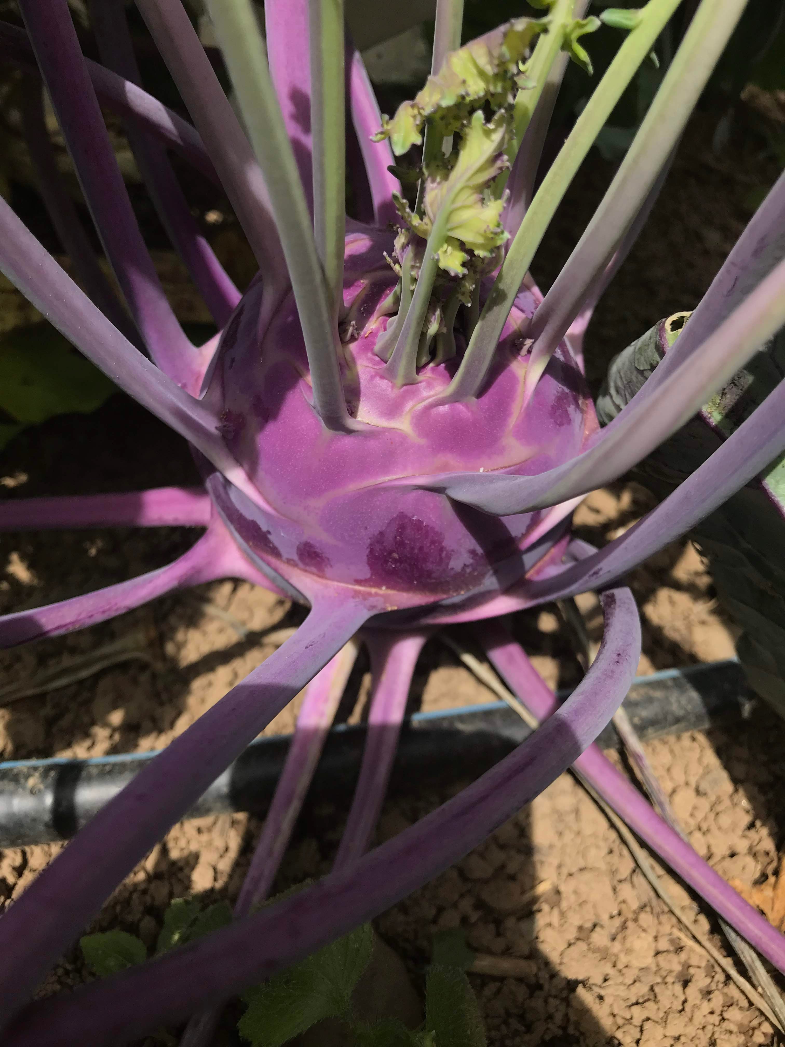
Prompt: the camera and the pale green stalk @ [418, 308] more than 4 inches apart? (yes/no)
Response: Yes.

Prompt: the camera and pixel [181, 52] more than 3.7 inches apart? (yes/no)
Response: Yes.

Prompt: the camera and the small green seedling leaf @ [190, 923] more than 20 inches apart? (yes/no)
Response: No.

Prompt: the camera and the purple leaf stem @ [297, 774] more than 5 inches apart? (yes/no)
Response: Yes.

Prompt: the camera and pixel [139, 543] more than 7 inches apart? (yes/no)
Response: Yes.

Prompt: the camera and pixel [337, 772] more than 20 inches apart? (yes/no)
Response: No.

